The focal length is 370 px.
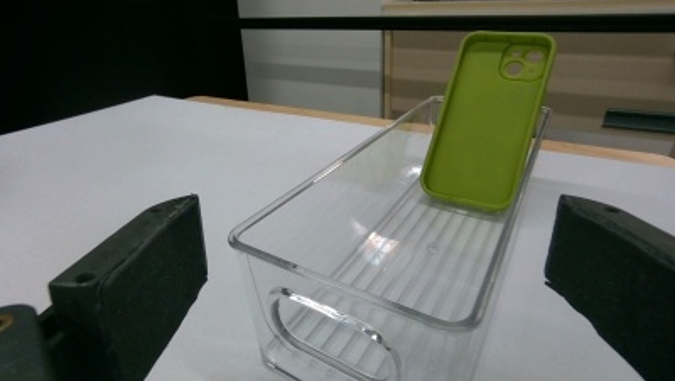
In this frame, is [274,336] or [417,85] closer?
[274,336]

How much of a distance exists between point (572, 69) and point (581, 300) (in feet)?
4.60

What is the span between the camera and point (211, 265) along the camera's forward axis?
246 mm

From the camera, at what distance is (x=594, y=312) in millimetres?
79

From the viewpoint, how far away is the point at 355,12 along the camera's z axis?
1.44m

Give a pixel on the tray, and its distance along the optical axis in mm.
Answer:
(356, 297), 119 mm

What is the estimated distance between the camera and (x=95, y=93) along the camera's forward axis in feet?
4.26

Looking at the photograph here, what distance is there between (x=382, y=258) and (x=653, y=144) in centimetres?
139.7

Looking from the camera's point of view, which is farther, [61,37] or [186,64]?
[186,64]

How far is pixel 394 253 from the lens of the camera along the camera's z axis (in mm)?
248

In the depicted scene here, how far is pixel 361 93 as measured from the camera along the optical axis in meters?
1.61

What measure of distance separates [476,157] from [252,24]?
4.310ft

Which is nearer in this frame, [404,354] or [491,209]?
[404,354]

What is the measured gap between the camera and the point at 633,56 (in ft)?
3.63

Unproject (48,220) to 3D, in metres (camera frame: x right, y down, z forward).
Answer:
(-0.241, 0.025, 0.305)

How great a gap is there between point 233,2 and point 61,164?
132.4 centimetres

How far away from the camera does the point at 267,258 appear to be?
0.14 m

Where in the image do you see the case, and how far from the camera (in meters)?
(486,120), 0.302 meters

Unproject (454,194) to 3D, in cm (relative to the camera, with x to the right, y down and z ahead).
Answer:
(9.6, 0.3, 29.8)
